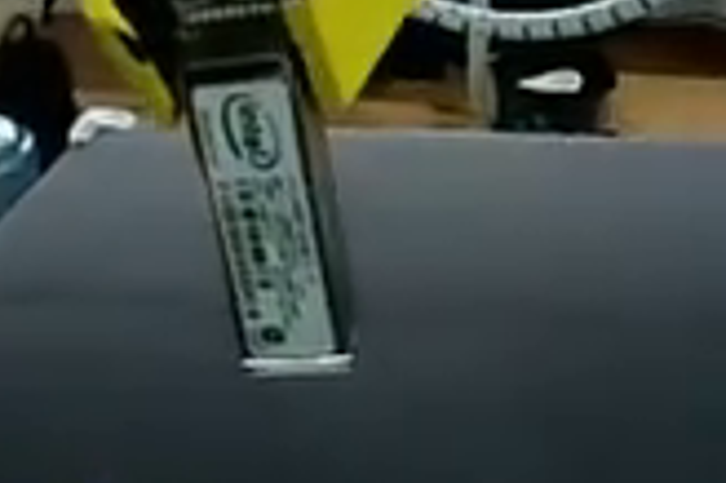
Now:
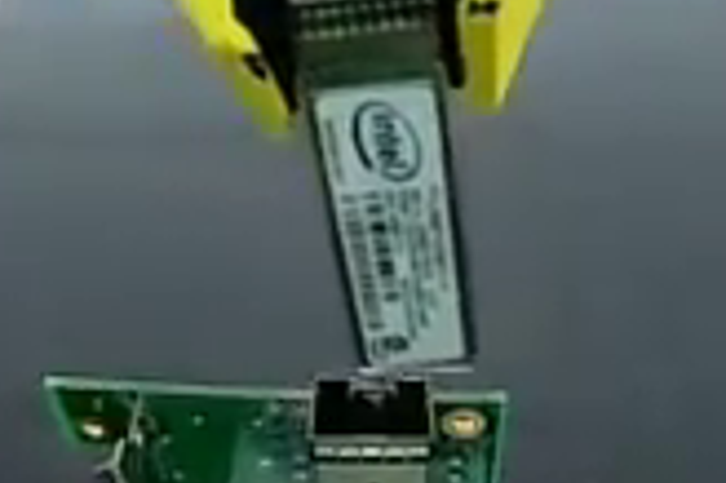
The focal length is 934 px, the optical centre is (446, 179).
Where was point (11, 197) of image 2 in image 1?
[71, 342]
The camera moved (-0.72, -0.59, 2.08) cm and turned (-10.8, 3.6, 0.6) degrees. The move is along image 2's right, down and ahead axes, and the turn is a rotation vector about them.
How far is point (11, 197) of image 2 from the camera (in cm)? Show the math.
Same point in image 1: (71, 342)
Lens distortion: too large to triangulate
Estimated depth ~ 37.9 cm
